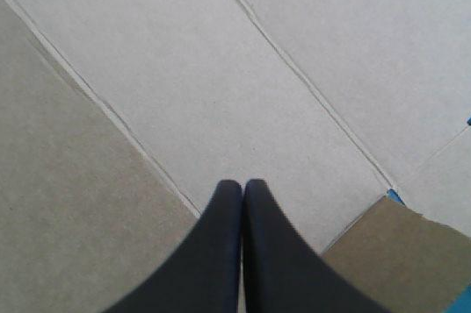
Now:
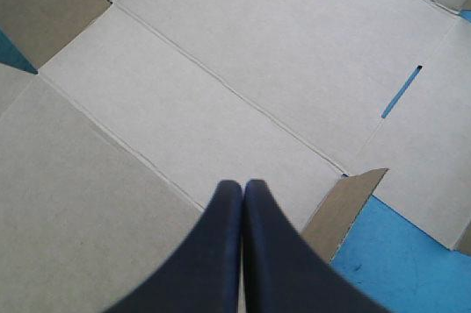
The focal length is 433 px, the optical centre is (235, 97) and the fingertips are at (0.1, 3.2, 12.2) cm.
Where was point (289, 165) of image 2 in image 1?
[321, 162]
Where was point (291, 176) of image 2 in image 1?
[319, 179]
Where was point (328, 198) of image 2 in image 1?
[361, 220]
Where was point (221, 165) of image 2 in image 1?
[225, 144]
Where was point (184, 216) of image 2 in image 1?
[161, 208]
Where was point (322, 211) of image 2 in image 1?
[350, 235]
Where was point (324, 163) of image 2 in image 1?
[369, 169]
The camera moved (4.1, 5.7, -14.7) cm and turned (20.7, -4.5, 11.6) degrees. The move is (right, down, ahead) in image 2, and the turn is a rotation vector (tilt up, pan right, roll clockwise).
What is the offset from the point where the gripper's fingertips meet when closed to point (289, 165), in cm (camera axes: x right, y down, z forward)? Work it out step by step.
In image 1: (321, 162)
Lens distortion: small
Corrected for the turn = (321, 162) rotated by (-20.7, 4.5, -11.6) degrees = (401, 315)
Parallax in y = 315 - 165 = 150 px
Pixels from centre = 315 - 97 = 218 px
Depth = (focal length * move down - pixels from centre * move ahead) / parallax = (433 * 5.7 - 218 * (-14.7)) / 150 = (2468.1 - (-3204.6)) / 150 = 5672.7 / 150 = 37.8 cm
Right of the camera = (x - centre x) * depth / focal length = (289 - 235) * 37.8 / 433 = 4.7 cm
Down from the camera = (y - centre y) * depth / focal length = (165 - 97) * 37.8 / 433 = 5.9 cm
Offset = (right, down, depth) - fingertips = (4.7, 5.9, 37.8) - (0.1, 3.2, 12.2) = (4.6, 2.7, 25.6) cm
Between the fingers? no
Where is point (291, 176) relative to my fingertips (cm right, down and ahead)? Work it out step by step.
In image 1: (319, 179)
Lens distortion: small
Corrected for the turn = (319, 179) rotated by (-20.7, 4.5, -11.6) degrees = (405, 337)
Parallax in y = 337 - 176 = 161 px
Pixels from centre = 337 - 97 = 240 px
Depth = (focal length * move down - pixels from centre * move ahead) / parallax = (433 * 5.7 - 240 * (-14.7)) / 161 = (2468.1 - (-3528)) / 161 = 5996.1 / 161 = 37.2 cm
Right of the camera = (x - centre x) * depth / focal length = (291 - 235) * 37.2 / 433 = 4.8 cm
Down from the camera = (y - centre y) * depth / focal length = (176 - 97) * 37.2 / 433 = 6.8 cm
Offset = (right, down, depth) - fingertips = (4.8, 6.8, 37.2) - (0.1, 3.2, 12.2) = (4.7, 3.6, 25.0) cm
Between the fingers? no
